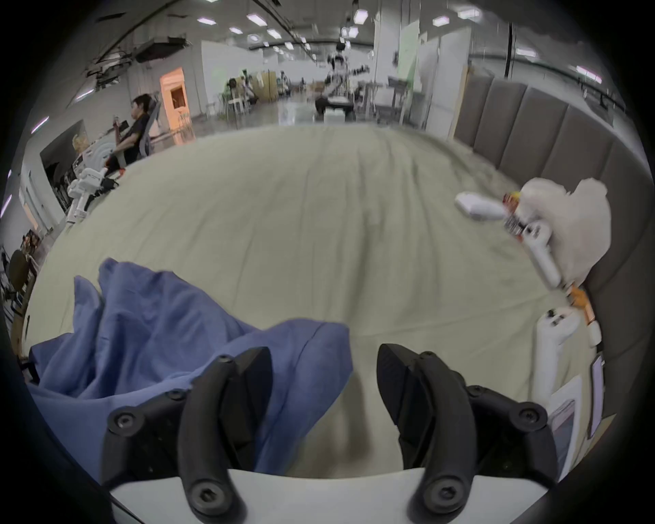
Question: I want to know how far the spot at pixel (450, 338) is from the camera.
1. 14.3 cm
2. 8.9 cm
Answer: 1. 14.3 cm

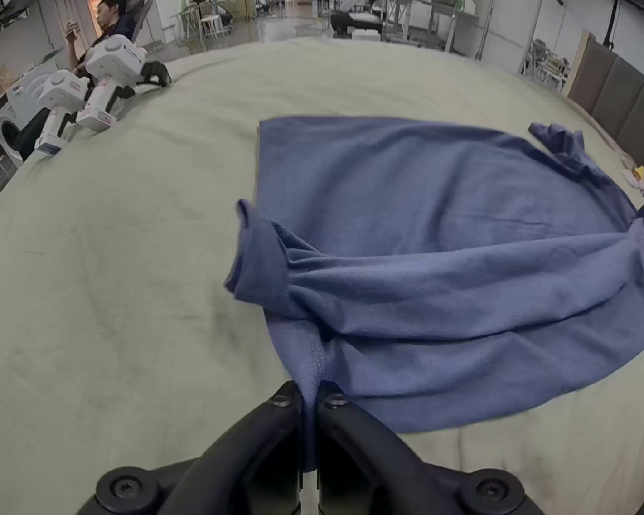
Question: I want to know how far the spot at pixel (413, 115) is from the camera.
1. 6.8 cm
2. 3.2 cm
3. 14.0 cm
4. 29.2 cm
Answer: 4. 29.2 cm

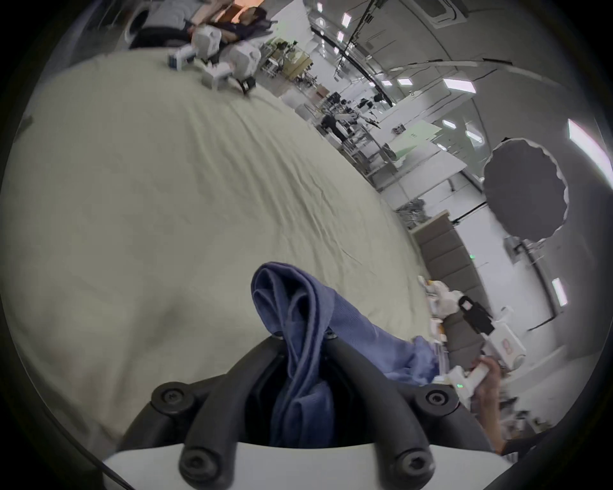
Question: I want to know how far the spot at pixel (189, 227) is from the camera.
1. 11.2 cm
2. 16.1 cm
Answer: 2. 16.1 cm

